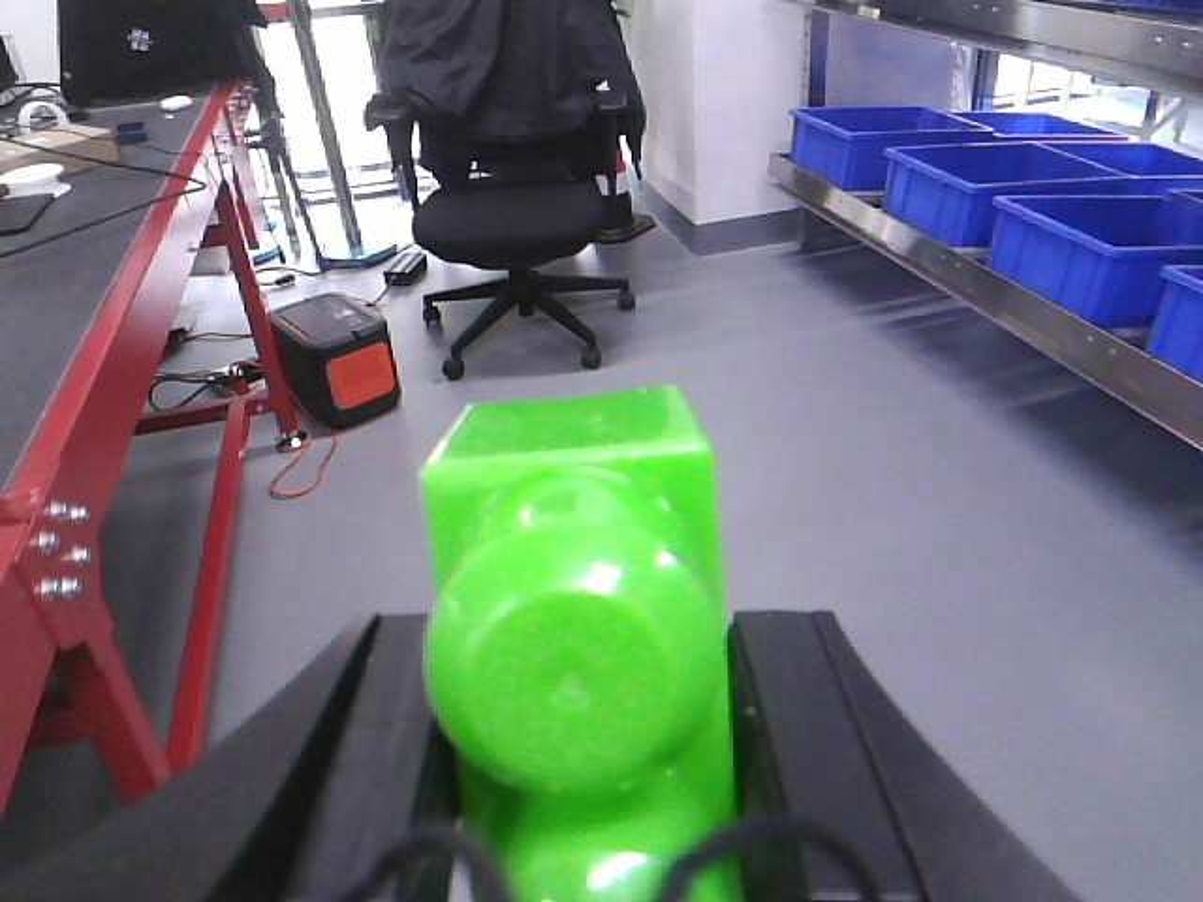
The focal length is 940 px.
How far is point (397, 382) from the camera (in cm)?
241.7
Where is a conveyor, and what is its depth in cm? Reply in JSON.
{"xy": [76, 262], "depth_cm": 130.8}
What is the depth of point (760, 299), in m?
2.827
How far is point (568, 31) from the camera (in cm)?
253.9
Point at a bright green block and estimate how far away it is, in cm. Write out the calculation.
Location: (574, 562)
Edge pixels: (424, 657), (726, 639)
Size in the image = sqrt((726 - 424)^2 + (657 - 639)^2) = 303 px
Real size ≈ 2.9 cm
Distance = focal length * real size / size in the image = 940 * 2.9 / 303 = 9.0 cm
